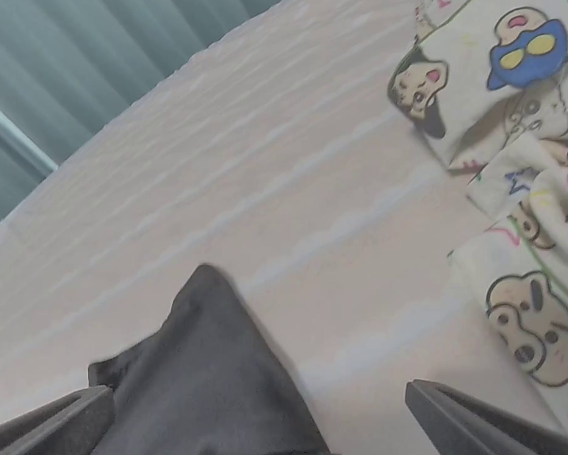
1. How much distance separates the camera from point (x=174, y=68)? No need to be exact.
115 cm.
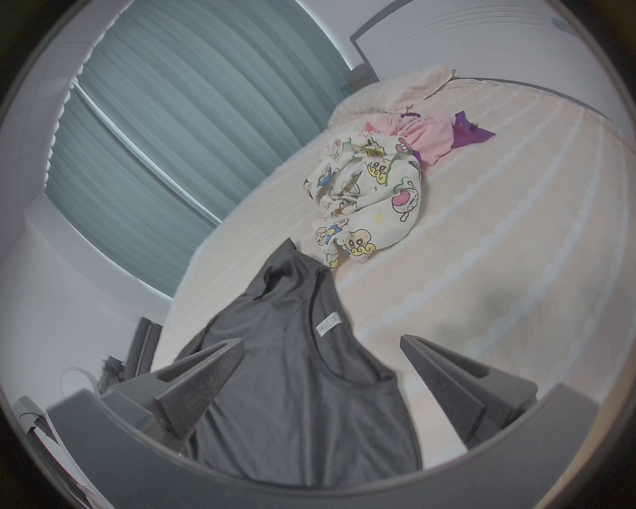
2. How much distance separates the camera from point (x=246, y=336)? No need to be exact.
30 cm.
